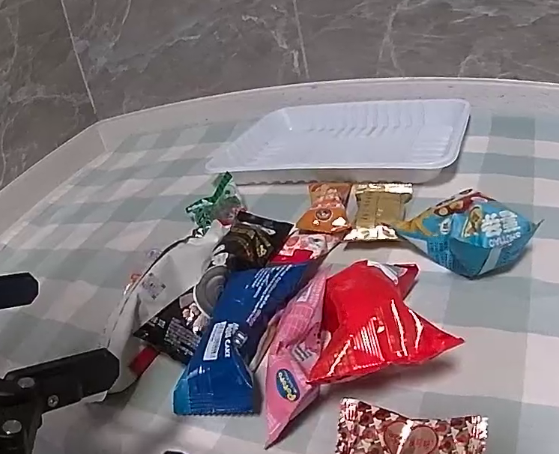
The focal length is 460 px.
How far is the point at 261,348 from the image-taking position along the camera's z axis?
0.275 meters

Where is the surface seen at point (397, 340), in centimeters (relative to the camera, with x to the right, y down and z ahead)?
(5.9, 5.7, 22.1)

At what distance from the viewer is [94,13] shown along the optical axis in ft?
2.413

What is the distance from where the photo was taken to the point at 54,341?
37.1cm

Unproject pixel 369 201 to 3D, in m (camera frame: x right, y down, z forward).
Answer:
(0.074, -0.022, 0.383)

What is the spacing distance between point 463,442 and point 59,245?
51.9 cm

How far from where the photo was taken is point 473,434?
0.184 meters

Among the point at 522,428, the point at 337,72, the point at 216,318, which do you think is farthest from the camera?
the point at 337,72

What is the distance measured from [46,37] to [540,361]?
904 mm

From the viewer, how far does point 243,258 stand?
0.341m

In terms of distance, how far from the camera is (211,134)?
0.713 metres

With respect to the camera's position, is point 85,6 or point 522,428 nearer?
point 522,428

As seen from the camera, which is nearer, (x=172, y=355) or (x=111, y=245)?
(x=172, y=355)

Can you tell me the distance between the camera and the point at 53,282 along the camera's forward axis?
18.28 inches

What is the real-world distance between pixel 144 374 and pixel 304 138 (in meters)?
0.389

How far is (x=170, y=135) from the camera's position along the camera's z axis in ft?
2.520

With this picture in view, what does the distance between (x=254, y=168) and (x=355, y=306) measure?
274 millimetres

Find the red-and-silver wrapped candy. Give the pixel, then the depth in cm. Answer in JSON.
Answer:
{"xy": [407, 449], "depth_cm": 18.7}
